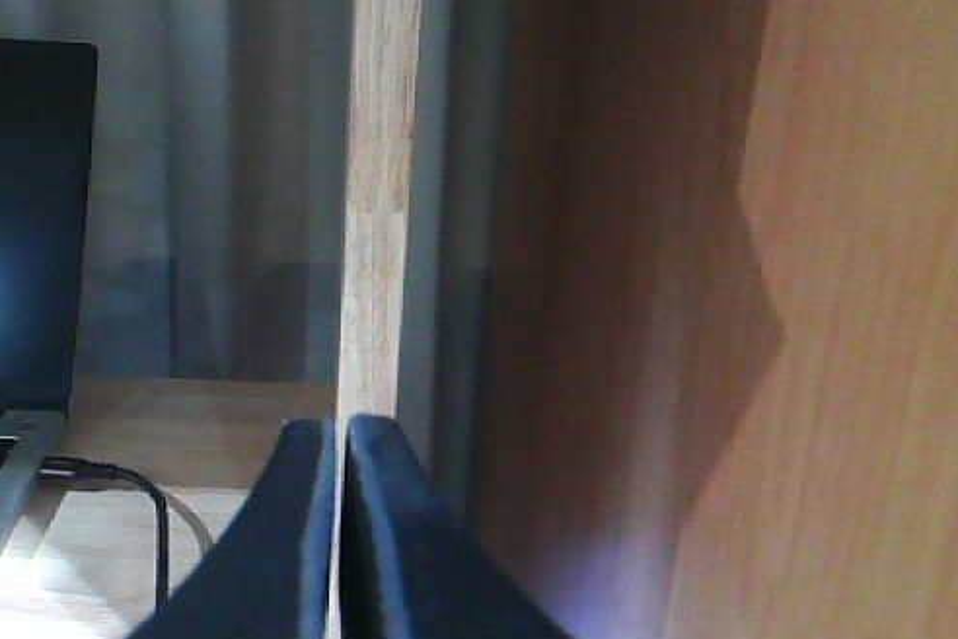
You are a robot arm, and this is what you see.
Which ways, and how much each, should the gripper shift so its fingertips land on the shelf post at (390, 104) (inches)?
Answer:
Shift 0.6 inches to the right, 0.5 inches up and 6.1 inches forward.
